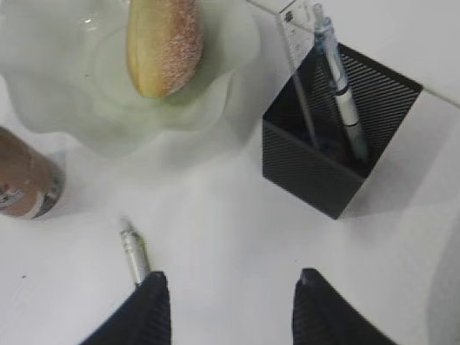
How much more forward travel do the fingers need to be level with the black pen holder @ (323, 174), in centimetres? Roughly is fine. Tell me briefly.
Close to 15 cm.

In order to align with the black pen holder @ (323, 174), should the arm translate left or right? Tell me briefly.
Right.

